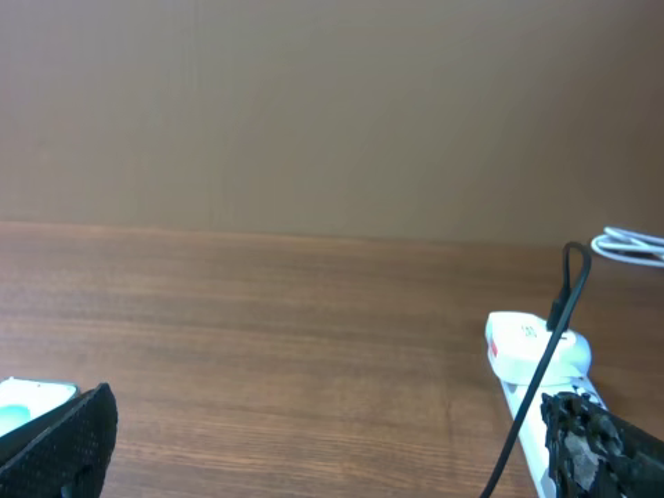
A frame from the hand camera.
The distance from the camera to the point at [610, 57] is 525 millimeters.
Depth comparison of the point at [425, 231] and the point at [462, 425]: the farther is the point at [425, 231].
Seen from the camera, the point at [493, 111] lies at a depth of 561 millimeters.
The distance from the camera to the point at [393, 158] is 596 millimeters.
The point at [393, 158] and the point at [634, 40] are 307 millimeters apart.
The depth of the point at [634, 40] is 515 millimeters.
